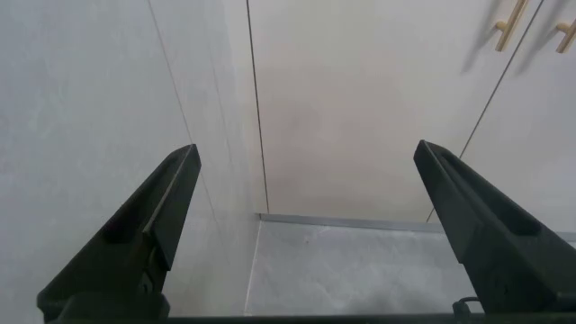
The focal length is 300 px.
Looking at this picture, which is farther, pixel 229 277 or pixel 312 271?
pixel 312 271

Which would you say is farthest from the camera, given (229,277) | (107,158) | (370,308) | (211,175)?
(370,308)

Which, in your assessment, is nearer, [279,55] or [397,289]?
[279,55]

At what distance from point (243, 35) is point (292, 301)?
59.9 centimetres

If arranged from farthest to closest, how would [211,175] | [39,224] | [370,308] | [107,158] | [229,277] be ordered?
[370,308]
[229,277]
[211,175]
[107,158]
[39,224]

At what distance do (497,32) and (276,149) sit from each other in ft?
1.335

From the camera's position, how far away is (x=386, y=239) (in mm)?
829

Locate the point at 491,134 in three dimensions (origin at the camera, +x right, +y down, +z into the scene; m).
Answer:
(0.386, -0.058, 0.548)

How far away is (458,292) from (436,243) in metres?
0.136

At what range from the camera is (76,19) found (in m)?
0.149

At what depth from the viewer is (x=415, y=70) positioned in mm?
467

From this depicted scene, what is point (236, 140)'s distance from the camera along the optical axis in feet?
1.678

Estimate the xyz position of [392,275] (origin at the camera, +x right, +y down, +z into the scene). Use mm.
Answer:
(273, 285, 755)

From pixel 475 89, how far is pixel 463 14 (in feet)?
0.447

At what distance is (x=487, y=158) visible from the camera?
1.935 ft

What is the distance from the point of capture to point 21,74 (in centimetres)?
12.5

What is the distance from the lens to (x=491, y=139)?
1.825 feet

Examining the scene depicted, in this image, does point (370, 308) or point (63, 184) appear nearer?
point (63, 184)

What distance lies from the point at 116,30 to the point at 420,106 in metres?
0.477

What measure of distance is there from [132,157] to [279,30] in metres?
0.307

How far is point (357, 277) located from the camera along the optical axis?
2.468 feet

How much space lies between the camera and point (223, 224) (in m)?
0.457

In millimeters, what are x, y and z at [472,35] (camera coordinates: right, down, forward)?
(272, -190, 425)
